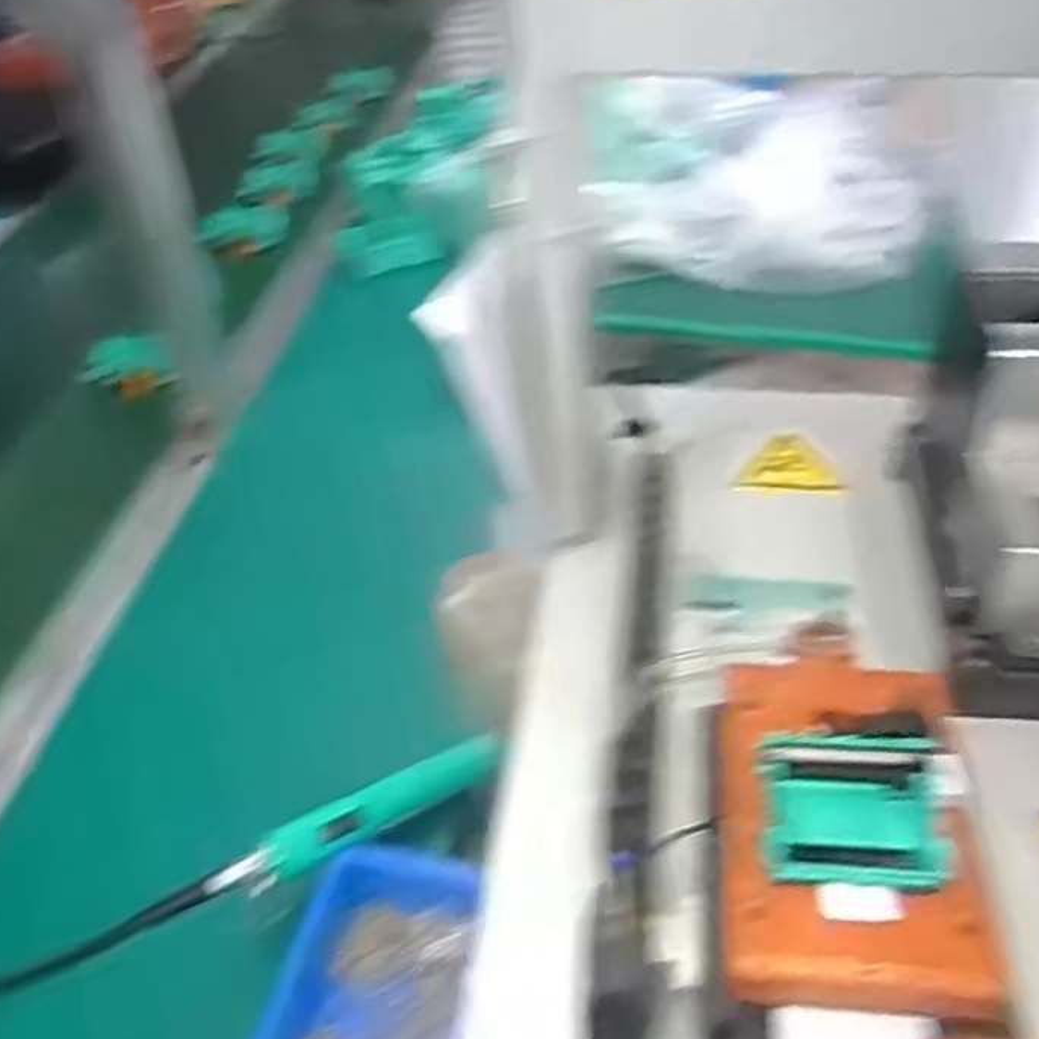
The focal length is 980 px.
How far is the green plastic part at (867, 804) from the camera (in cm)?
39.7
